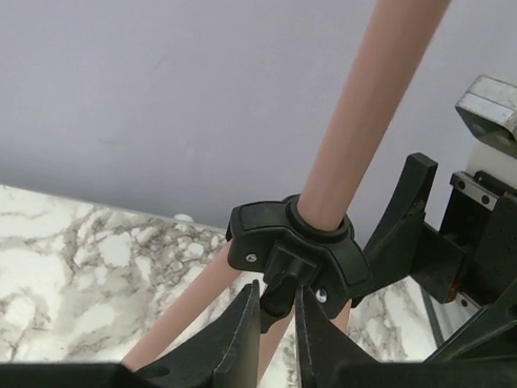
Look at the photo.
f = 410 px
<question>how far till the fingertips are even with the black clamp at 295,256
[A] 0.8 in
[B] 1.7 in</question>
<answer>A</answer>
